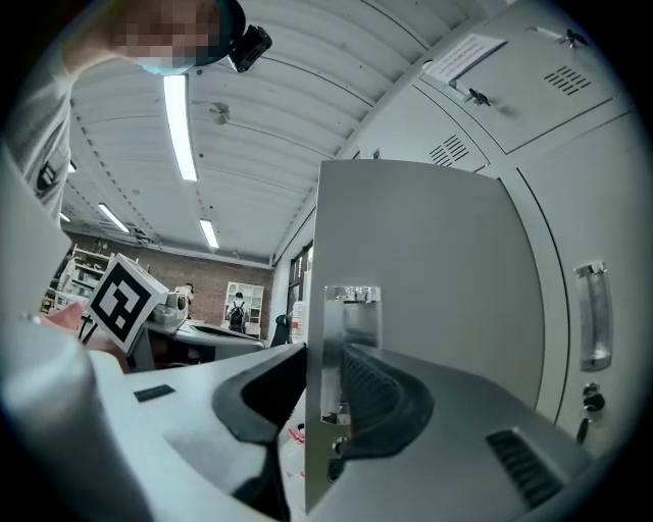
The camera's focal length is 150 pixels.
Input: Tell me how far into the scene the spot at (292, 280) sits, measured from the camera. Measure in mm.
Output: 3616 mm
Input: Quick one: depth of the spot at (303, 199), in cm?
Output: 223.9 cm
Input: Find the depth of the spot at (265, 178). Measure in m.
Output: 1.815 m
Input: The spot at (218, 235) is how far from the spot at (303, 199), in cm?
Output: 230.1 cm
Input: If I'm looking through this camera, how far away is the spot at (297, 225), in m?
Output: 2.607 m
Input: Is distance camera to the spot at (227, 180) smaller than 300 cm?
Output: yes
